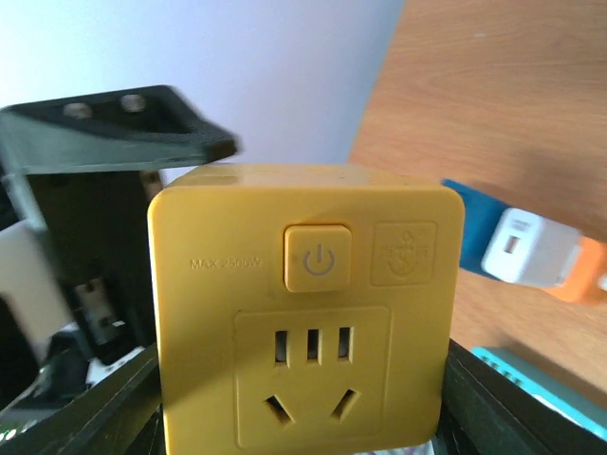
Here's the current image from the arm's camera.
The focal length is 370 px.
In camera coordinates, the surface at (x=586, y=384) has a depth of 27.1 cm.
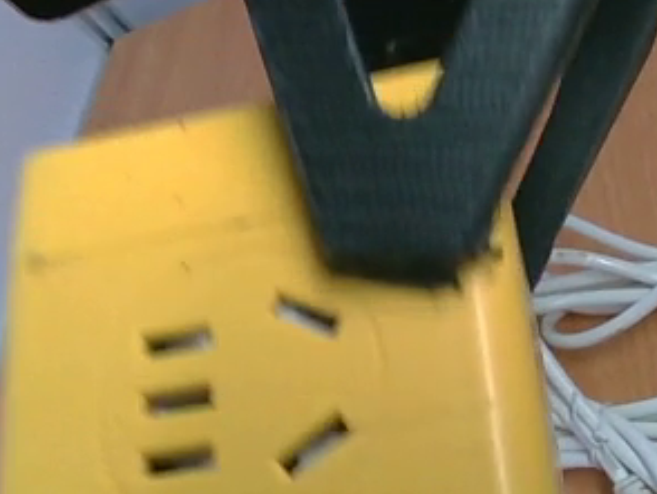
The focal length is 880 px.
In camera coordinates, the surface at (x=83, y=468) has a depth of 8.9 cm.
